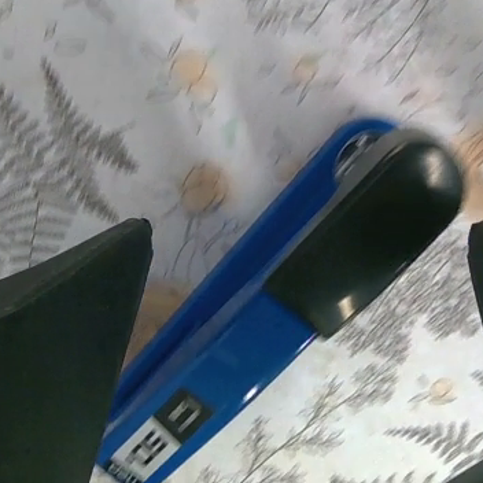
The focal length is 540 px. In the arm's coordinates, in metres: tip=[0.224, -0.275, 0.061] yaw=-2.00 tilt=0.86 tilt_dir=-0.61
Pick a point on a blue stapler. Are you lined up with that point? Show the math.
Blue stapler: pixel (376, 195)
Where the gripper would land if it went straight down: (306, 231)
Error right in the picture ≈ 0.017 m
Error up in the picture ≈ 0.011 m
Picture right, in the arm's axes = (cos(yaw), sin(yaw)) = (cos(-2.00), sin(-2.00)) = (-0.416, -0.909)
Picture up, in the arm's axes = (-sin(yaw), cos(yaw)) = (0.909, -0.416)
Move = error right × picture right + error up × picture up = 0.017 × (-0.416, -0.909) + 0.011 × (0.909, -0.416) = (0.003, -0.020) m
Target = tip + move = (0.224, -0.275) + (0.003, -0.020) = (0.227, -0.295) m
Length of the move = √(0.003² + (-0.020)²) = 0.02022 m
Lined up (within 0.02 m)? 0.02022 ≥ 0.02, so no
